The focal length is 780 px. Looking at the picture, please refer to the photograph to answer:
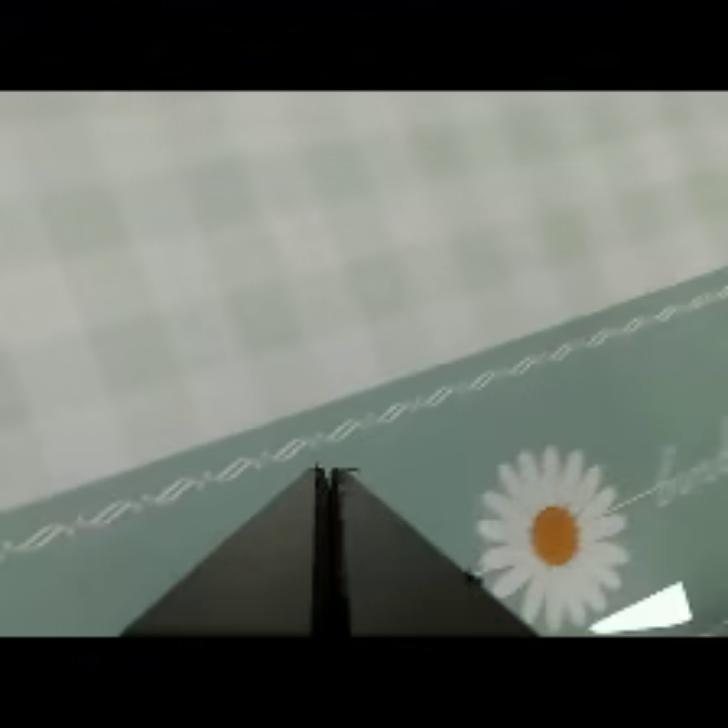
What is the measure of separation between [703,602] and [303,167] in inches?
16.37

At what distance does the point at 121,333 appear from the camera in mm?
415

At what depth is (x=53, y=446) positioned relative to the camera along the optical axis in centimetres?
39.2

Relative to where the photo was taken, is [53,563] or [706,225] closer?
[53,563]

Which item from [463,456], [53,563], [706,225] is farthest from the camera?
[706,225]

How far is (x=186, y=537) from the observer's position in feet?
1.360

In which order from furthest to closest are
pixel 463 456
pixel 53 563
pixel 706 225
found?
1. pixel 706 225
2. pixel 463 456
3. pixel 53 563

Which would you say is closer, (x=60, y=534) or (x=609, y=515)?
(x=60, y=534)

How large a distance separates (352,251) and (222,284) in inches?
3.48

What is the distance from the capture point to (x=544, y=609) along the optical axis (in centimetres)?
50.6

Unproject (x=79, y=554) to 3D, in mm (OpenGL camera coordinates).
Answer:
(-130, -89, -391)

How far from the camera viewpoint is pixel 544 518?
51.6 cm

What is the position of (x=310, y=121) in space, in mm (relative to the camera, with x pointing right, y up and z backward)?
(-18, 158, -482)

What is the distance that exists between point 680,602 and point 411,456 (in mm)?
240

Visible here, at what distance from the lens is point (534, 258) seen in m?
0.546

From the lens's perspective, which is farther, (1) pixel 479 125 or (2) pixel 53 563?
(1) pixel 479 125

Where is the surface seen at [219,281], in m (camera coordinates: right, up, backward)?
(-0.068, 0.054, -0.443)

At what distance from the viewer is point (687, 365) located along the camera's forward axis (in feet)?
1.941

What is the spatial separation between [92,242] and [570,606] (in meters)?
0.374

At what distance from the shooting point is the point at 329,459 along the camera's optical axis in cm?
45.6

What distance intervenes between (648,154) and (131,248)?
41.8cm

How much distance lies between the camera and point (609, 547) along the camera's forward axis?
21.06 inches

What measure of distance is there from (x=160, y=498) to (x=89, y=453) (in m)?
0.044
